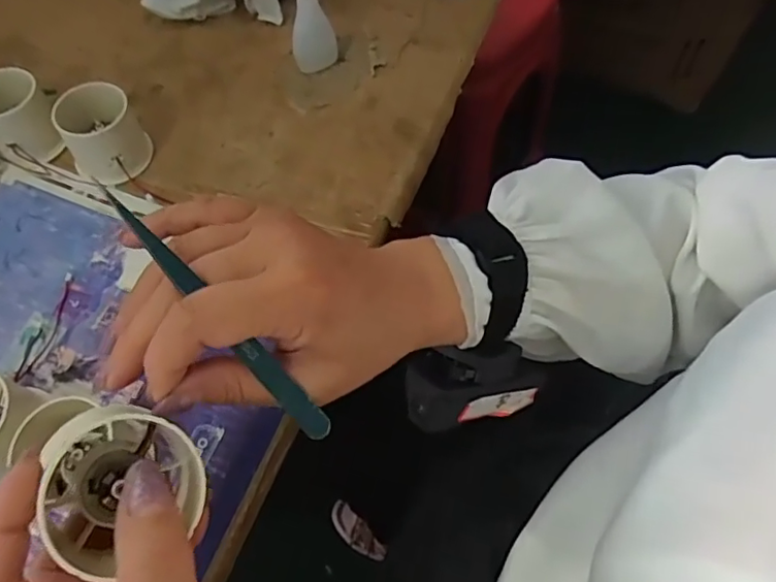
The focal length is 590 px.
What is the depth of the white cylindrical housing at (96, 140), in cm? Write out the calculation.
Edge pixels: (78, 85), (127, 180)
Physical size parallel to the image plane ≈ 7.7 cm
Apparent size = √((127 - 78)² + (180 - 85)²) = 107 px
Depth = focal length · physical size / apparent size = 590 · 7.7 / 107 = 42.5 cm
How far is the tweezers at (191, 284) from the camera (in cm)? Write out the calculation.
Edge pixels: (93, 177), (325, 437)
Physical size parallel to the image plane ≈ 13.2 cm
Apparent size = √((325 - 93)² + (437 - 177)²) = 348 px
Depth = focal length · physical size / apparent size = 590 · 13.2 / 348 = 22.4 cm
